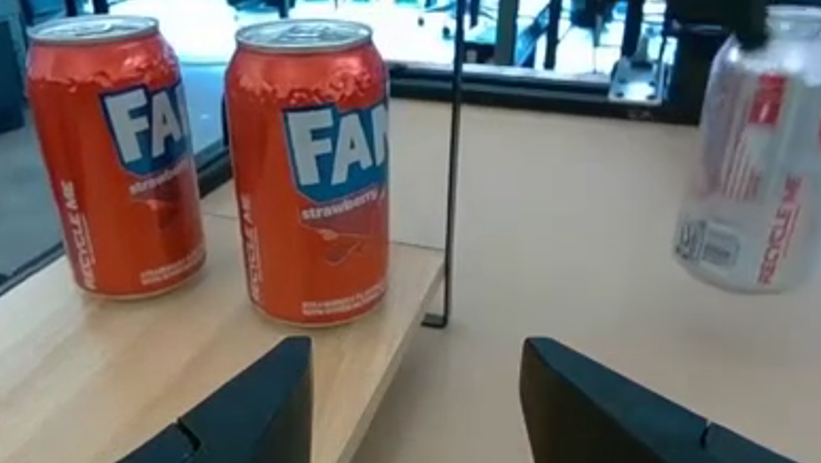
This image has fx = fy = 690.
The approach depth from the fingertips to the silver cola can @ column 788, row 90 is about 18.5 cm.
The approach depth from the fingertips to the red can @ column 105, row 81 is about 18.9 cm.
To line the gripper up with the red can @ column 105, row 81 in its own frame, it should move 11.3 cm to the left and 2.5 cm up.
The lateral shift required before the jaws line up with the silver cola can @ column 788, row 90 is 16.5 cm to the right.
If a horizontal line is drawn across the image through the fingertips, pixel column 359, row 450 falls below it.
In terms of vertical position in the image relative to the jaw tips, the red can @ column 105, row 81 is further up.
